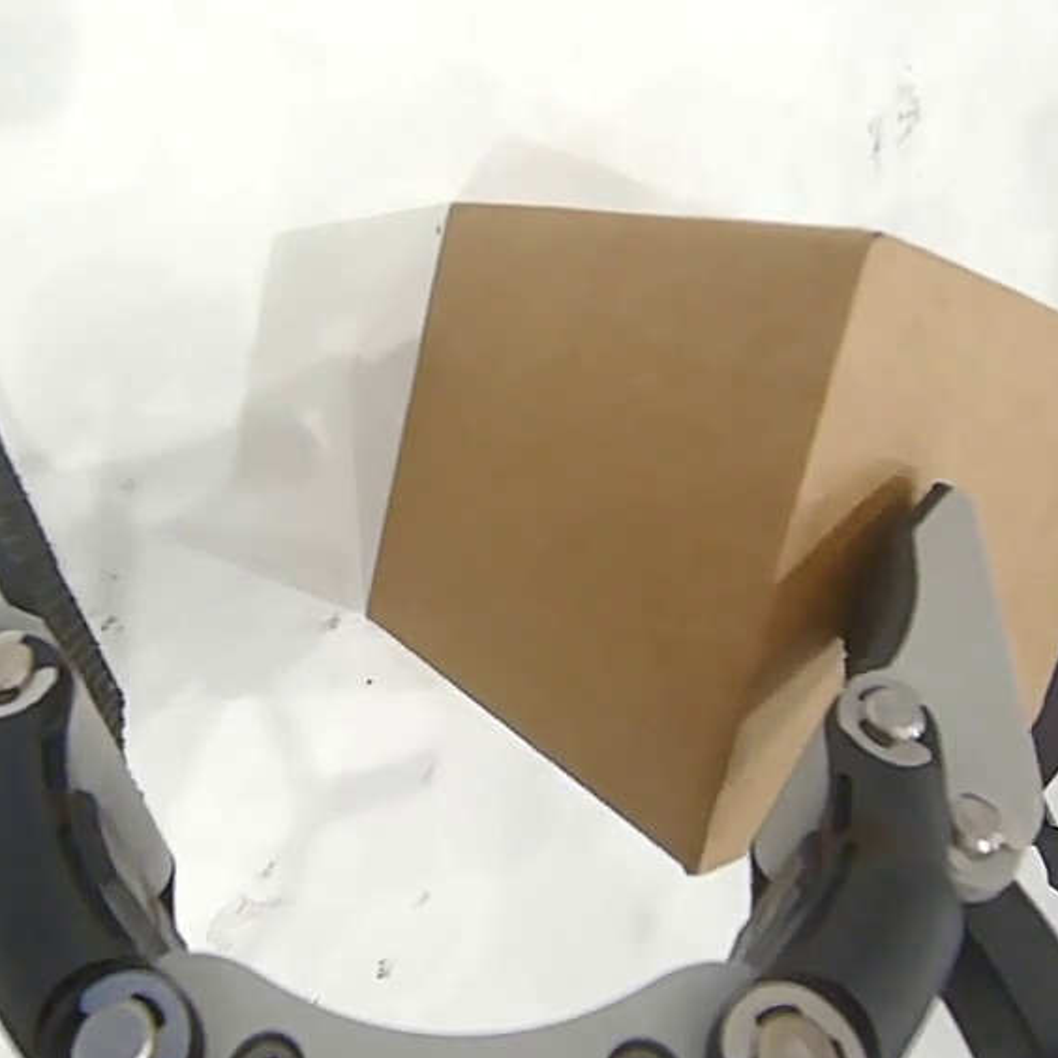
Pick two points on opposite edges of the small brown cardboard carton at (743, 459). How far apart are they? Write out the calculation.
True span ≈ 8.1 cm
Edge pixels: (593, 791), (847, 231)
Span in pixels = √((847 - 593)² + (791 - 231)²) = 615 px
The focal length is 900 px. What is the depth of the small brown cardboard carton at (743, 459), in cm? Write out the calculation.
Depth = focal length × true span / span in pixels = 900 × 8.1 / 615 = 11.9 cm
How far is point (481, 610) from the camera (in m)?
0.146
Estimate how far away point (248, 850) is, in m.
0.172
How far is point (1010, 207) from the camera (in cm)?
28.0
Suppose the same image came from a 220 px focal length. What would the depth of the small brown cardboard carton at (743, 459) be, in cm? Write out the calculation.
Depth = focal length × true span / span in pixels = 220 × 8.1 / 615 = 2.9 cm
